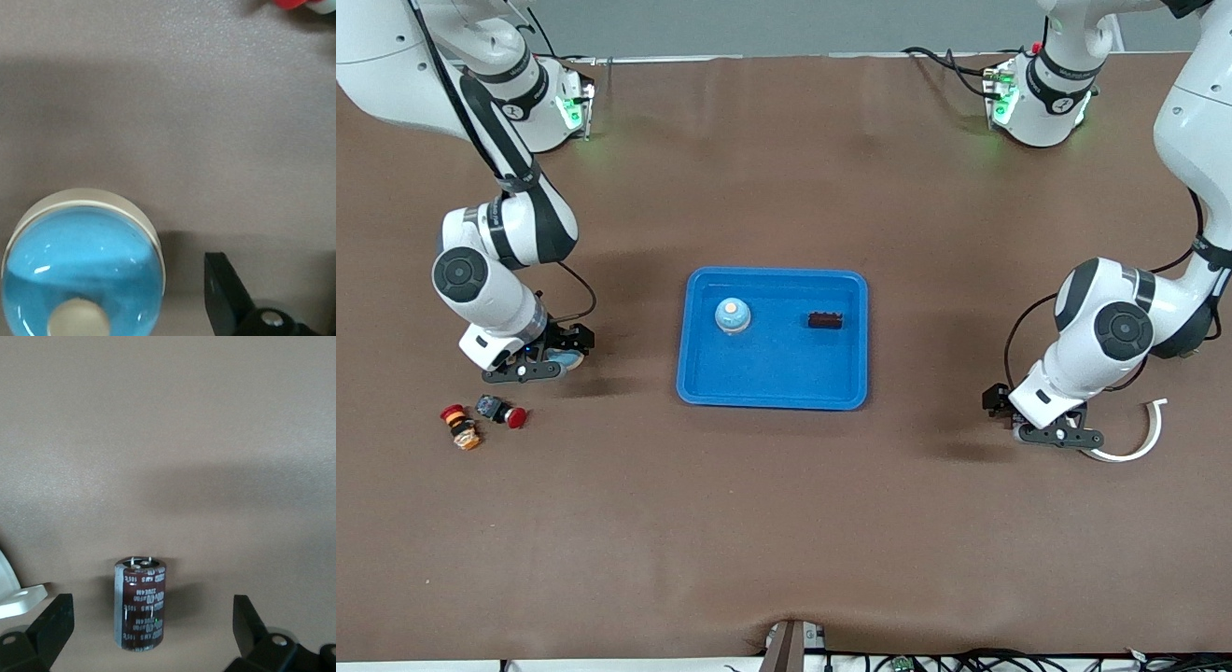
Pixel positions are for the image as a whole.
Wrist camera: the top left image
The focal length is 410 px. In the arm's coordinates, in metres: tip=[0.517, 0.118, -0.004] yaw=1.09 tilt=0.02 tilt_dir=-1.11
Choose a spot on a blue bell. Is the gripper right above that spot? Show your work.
Blue bell: pixel (84, 286)
Going straight down, the gripper lands at: (85, 261)
Offset right in the image ≈ 0.001 m
Offset up in the image ≈ 0.009 m (measured parallel to the ground, though from here the point appears below the landing spot)
Image right, in the arm's axes = (cos(yaw), sin(yaw)) = (cos(1.09), sin(1.09)) = (0.462, 0.887)
Image up, in the arm's axes = (-sin(yaw), cos(yaw)) = (-0.887, 0.462)
Move = offset right × image right + offset up × image up = 0.001 × (0.462, 0.887) + 0.009 × (-0.887, 0.462) = (-0.008, 0.005) m
Target = tip + move = (0.517, 0.118) + (-0.008, 0.005) = (0.509, 0.123) m
Length of the move = √((-0.008)² + 0.005²) = 0.009 m
Lined up (within 0.02 m)? 0.009 < 0.02, so yes
